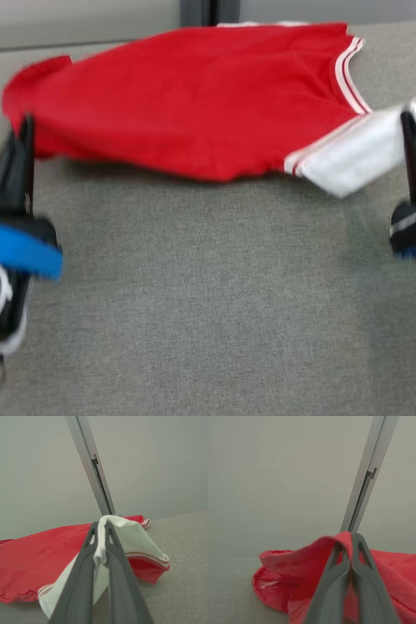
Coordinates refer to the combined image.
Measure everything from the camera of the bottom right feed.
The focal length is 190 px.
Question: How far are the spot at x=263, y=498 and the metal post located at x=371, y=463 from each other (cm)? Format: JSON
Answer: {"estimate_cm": 31.5}

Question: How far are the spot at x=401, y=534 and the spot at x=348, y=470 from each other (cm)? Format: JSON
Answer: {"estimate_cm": 32.4}

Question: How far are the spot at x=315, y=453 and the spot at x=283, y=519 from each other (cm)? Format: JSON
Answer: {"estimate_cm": 20.8}

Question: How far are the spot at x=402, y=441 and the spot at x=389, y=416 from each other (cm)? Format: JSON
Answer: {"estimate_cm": 7.8}

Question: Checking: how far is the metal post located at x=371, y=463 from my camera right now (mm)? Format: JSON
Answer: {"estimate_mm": 530}

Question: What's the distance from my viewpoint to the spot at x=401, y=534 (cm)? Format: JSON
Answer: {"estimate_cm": 65.8}

